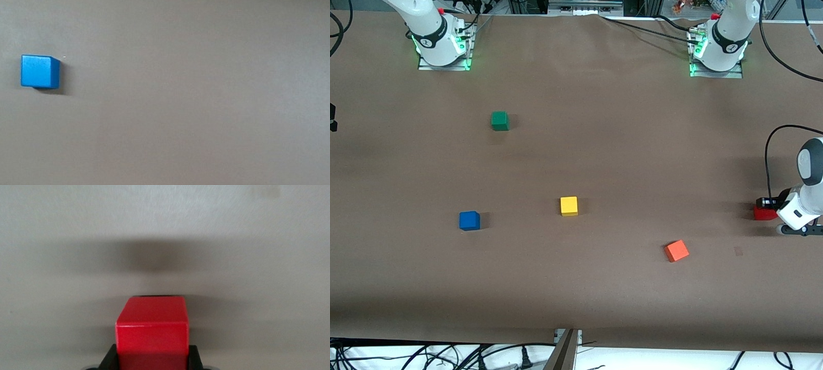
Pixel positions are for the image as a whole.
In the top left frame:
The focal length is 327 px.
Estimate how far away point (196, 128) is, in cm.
59.4
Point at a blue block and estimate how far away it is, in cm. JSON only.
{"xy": [41, 71], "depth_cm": 52.1}
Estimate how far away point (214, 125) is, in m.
0.595
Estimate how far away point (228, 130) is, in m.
0.597
